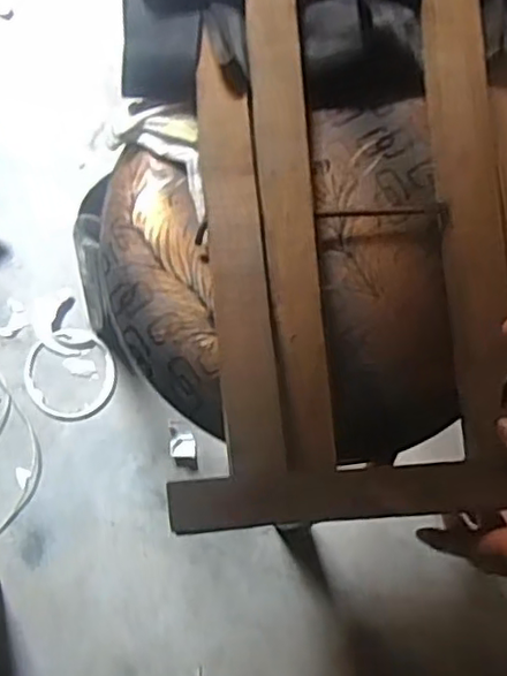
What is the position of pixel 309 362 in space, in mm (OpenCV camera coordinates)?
(34, 16, 451)

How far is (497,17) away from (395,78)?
0.257ft

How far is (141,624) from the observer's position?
2.911 ft

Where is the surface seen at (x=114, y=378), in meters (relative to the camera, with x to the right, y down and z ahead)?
(-0.188, 0.055, 0.955)

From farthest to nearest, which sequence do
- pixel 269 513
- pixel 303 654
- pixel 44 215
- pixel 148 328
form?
1. pixel 44 215
2. pixel 303 654
3. pixel 148 328
4. pixel 269 513

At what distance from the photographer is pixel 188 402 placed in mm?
480

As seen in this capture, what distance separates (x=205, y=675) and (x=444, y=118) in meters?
0.717

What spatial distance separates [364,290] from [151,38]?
0.226 m

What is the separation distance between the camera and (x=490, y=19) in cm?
53.3

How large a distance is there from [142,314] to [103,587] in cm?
54.0

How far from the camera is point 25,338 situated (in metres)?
0.956

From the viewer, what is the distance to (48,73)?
1.050 meters

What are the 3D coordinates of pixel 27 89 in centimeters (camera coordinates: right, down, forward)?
(-32.5, -35.4, 103.2)

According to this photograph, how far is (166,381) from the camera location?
484 mm

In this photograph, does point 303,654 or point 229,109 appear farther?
point 303,654

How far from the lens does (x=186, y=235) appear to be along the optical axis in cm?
48.7

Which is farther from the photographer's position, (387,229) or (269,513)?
(387,229)

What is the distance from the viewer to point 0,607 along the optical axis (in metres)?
0.870

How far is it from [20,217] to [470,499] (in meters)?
0.784

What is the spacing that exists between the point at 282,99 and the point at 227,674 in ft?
2.330

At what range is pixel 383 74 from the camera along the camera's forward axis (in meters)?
0.528

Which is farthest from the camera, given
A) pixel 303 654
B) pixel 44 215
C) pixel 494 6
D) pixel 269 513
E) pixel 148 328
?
pixel 44 215

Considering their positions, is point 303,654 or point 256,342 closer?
point 256,342
